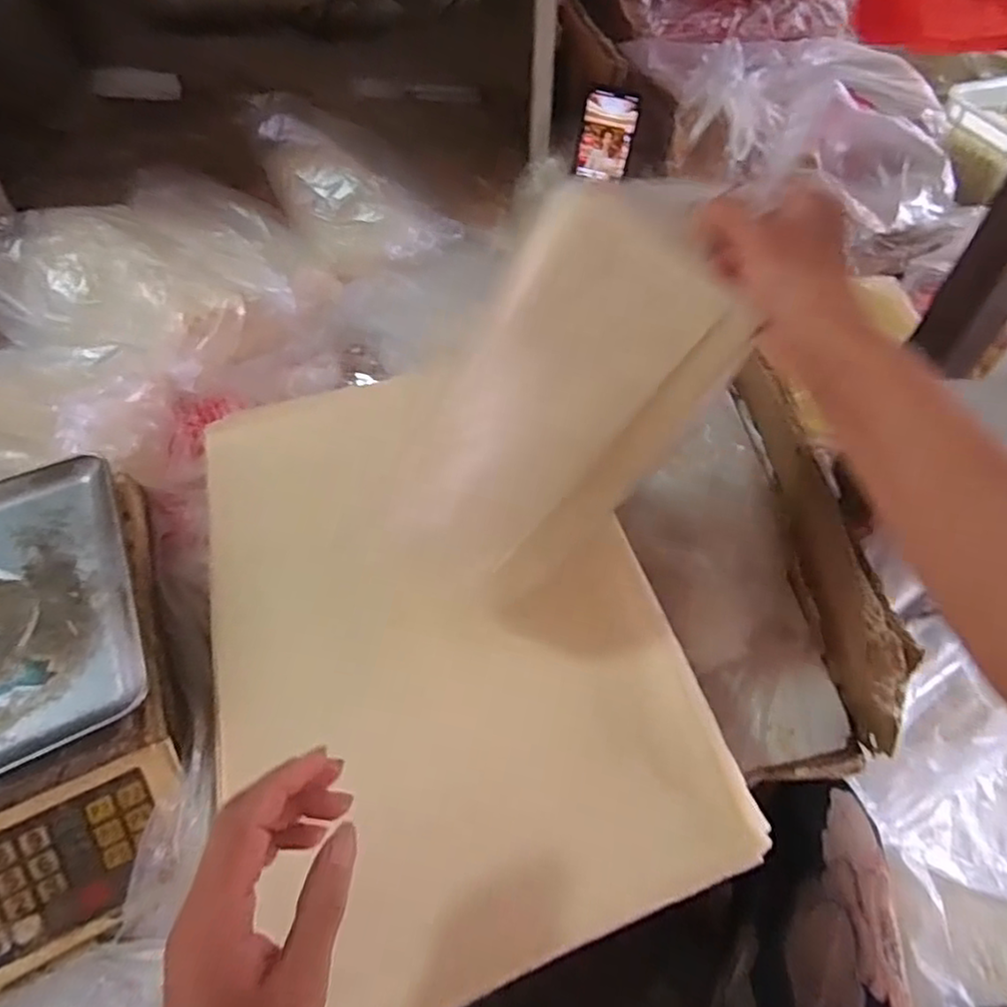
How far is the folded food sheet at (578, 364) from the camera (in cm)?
38.8
